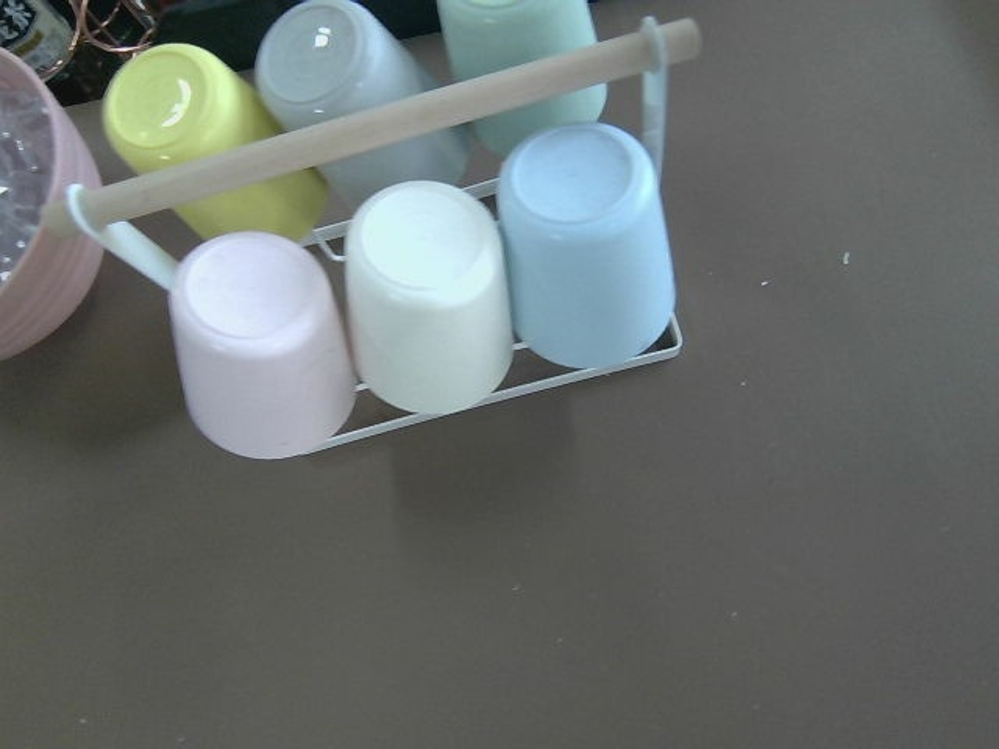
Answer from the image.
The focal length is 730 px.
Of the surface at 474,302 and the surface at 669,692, the surface at 669,692 is lower.
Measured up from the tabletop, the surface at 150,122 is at 16 centimetres.
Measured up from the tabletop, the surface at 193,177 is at 17 centimetres.
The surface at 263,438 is 11 centimetres above the tabletop.
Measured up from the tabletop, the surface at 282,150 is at 17 centimetres.
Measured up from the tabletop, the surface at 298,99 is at 15 centimetres.
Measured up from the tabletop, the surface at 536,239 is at 16 centimetres.
